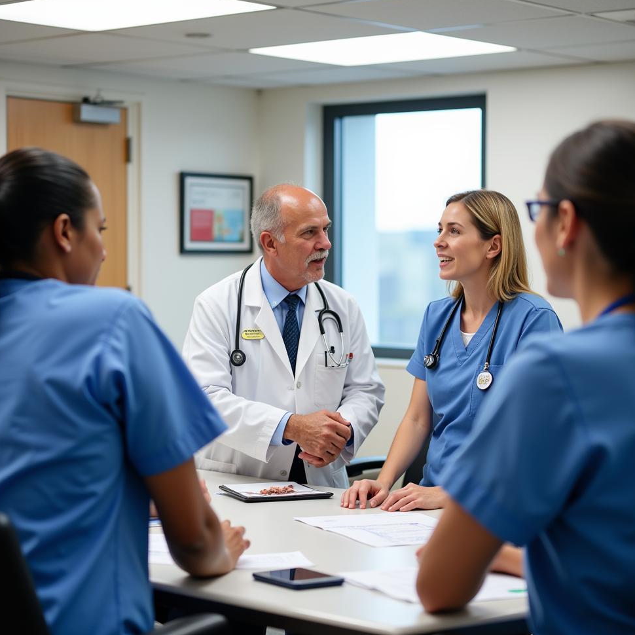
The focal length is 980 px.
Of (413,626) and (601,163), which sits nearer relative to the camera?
(601,163)

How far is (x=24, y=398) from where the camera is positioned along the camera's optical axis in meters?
1.41

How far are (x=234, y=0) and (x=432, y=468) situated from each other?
188 centimetres

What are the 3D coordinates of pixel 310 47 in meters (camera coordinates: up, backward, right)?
(1.25, -4.53, -0.03)

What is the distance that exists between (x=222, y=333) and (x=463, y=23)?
71.2 inches

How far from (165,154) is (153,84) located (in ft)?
1.28

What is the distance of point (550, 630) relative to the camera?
1.32m

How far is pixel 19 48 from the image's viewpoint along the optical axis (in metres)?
4.46

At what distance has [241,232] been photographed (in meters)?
6.00

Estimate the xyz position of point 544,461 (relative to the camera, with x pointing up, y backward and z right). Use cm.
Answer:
(-18, -125, 29)

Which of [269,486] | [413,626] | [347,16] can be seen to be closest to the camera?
[413,626]

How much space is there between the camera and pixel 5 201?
4.92 feet

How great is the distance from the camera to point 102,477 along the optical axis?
143 centimetres

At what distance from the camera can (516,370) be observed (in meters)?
1.27

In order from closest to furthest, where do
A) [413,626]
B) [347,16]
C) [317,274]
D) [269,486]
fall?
[413,626], [269,486], [317,274], [347,16]

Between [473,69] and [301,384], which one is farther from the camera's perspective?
[473,69]

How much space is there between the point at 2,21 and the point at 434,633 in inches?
126

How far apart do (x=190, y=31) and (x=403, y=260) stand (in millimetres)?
2164

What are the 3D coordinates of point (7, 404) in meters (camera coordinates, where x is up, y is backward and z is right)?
(-0.12, -1.42, -0.45)

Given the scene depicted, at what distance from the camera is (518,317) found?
103 inches

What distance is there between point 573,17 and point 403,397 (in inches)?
92.6

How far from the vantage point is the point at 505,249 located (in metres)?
2.72

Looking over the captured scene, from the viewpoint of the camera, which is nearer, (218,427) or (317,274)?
(218,427)
